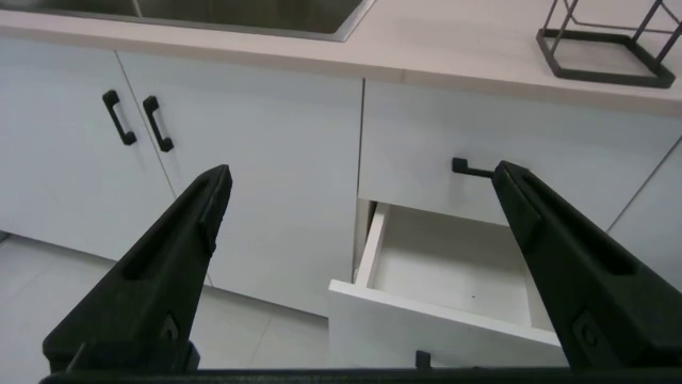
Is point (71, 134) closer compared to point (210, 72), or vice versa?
point (210, 72)

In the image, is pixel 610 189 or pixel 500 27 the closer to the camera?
pixel 610 189

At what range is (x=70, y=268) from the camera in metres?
1.08

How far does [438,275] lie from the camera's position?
27.27 inches

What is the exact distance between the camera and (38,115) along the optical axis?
678 mm

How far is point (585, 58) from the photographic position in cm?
44.8

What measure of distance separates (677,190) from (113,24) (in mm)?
847

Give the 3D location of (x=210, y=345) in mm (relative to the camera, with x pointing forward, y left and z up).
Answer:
(921, 340, -396)

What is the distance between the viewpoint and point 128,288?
7.6cm

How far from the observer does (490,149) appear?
0.48 m

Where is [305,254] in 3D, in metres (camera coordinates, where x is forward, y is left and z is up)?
(0.733, 0.070, -0.123)

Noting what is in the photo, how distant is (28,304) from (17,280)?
0.367 ft

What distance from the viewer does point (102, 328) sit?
67 millimetres

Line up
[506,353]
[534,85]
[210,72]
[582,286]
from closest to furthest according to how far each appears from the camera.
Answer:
[582,286] → [534,85] → [506,353] → [210,72]

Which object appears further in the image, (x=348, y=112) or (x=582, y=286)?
(x=348, y=112)

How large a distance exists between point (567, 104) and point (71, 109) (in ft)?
2.63

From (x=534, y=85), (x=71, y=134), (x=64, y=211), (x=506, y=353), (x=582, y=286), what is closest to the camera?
(x=582, y=286)

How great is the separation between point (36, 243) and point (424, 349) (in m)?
1.29

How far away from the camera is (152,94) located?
56.7 cm

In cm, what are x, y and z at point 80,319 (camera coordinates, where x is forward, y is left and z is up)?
(6.9, 5.1, -2.5)

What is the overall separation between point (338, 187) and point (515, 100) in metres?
0.29

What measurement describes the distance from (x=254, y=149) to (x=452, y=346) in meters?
0.43

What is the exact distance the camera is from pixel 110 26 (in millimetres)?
540
